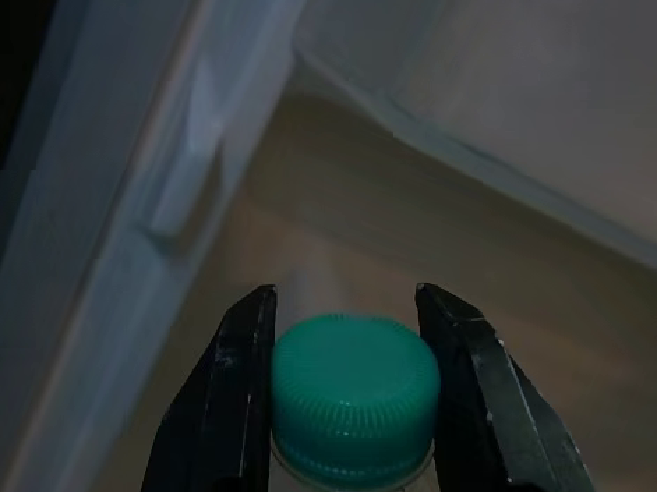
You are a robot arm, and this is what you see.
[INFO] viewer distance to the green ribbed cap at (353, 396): 0.080 meters
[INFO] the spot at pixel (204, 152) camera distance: 0.128 meters
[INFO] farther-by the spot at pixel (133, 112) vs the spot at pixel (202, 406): 0.087 meters
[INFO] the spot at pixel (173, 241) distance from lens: 0.145 meters
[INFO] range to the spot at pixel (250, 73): 0.123 meters
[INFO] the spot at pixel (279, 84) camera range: 0.126 meters
